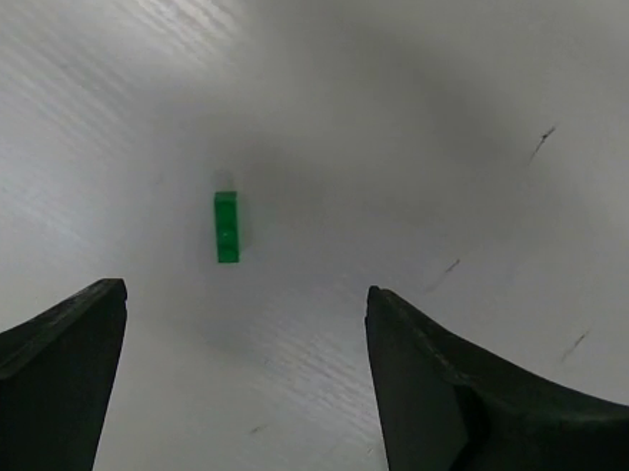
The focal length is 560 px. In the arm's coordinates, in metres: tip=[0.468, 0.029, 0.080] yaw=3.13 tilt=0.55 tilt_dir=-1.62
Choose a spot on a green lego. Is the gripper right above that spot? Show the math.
Green lego: at (225, 200)
Where the gripper would land: (244, 227)
Offset right in the picture ≈ -0.007 m
Offset up in the picture ≈ 0.011 m
Picture right, in the arm's axes = (cos(yaw), sin(yaw)) = (cos(3.13), sin(3.13)) = (-1.000, 0.012)
Picture up, in the arm's axes = (-sin(yaw), cos(yaw)) = (-0.012, -1.000)
Move = offset right * picture right + offset up * picture up = -0.007 * (-1.000, 0.012) + 0.011 * (-0.012, -1.000) = (0.007, -0.011) m
Goal = tip + move = (0.468, 0.029) + (0.007, -0.011) = (0.475, 0.018) m
Length of the move = sqrt(0.007^2 + (-0.011)^2) = 0.013 m
Lined up (within 0.02 m)? 0.013 < 0.02, so yes
